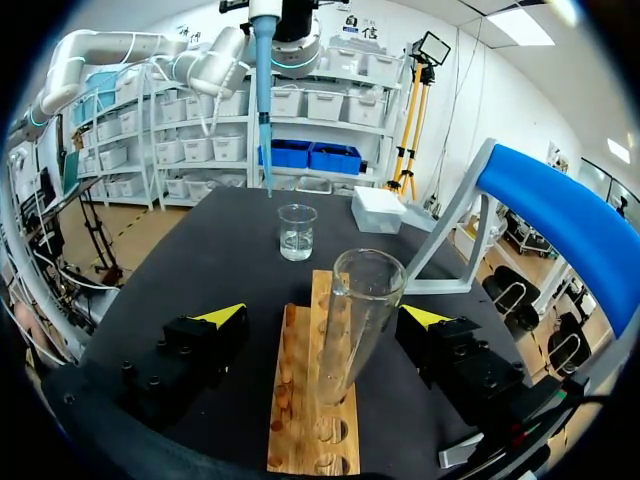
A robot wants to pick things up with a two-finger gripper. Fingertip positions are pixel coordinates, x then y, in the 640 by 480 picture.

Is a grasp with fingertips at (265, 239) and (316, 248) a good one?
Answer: No

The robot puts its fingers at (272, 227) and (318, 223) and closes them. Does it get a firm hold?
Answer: Yes

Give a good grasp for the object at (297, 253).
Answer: [[271, 227], [321, 229]]

